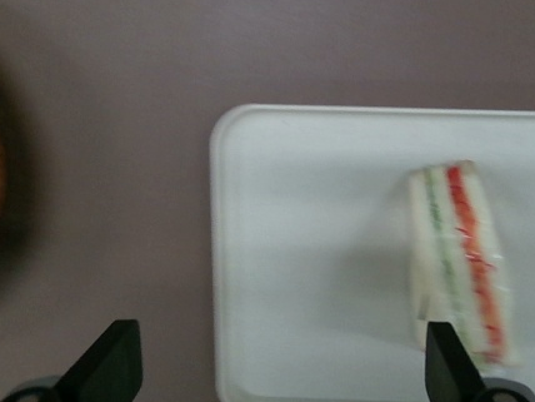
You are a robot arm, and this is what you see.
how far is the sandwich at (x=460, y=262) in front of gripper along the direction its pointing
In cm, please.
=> 15 cm.
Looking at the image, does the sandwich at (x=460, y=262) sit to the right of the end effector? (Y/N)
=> Y.
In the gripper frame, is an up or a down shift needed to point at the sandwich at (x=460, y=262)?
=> Down.
